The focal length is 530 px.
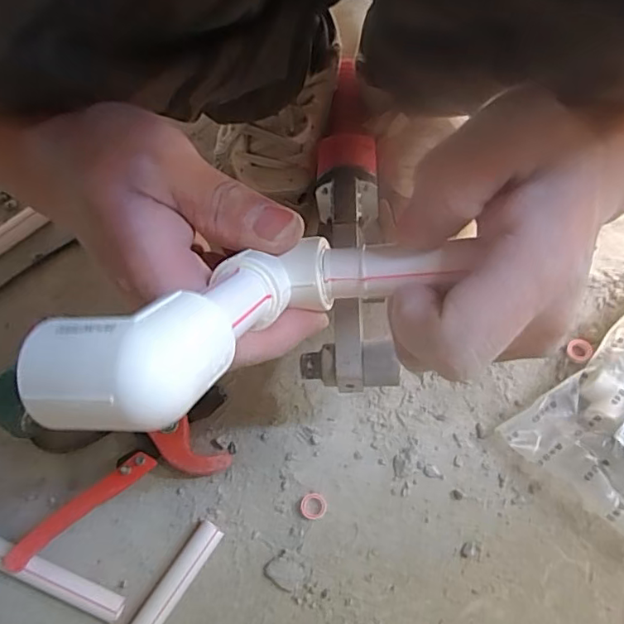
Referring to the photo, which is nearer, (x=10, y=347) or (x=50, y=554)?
(x=50, y=554)

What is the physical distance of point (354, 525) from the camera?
41.9 centimetres

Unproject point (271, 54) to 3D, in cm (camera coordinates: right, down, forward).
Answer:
(-2.5, -15.7, 33.9)

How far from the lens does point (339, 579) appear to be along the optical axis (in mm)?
403

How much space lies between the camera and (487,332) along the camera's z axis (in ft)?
0.522

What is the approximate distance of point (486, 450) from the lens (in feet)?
1.438

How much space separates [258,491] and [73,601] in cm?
16.6

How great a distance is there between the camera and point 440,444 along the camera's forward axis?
1.460ft

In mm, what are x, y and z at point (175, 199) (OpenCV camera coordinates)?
(-52, -43, 208)

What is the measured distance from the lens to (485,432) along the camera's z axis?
0.445 meters

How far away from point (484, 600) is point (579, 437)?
0.149 metres

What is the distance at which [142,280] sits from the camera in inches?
7.72

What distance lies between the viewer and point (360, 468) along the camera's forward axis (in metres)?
0.438

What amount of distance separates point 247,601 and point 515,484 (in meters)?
0.239

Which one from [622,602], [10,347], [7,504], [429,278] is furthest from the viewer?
[10,347]

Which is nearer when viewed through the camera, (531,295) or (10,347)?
(531,295)

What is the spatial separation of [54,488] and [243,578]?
0.179 metres

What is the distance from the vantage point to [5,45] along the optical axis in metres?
0.188

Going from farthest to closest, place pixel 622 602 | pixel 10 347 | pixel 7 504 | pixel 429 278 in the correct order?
pixel 10 347 > pixel 7 504 > pixel 622 602 > pixel 429 278

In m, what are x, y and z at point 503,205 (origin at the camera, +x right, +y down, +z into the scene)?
(0.064, -0.035, 0.177)

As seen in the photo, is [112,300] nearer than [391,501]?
No

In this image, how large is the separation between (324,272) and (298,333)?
0.027m

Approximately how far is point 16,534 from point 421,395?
360mm
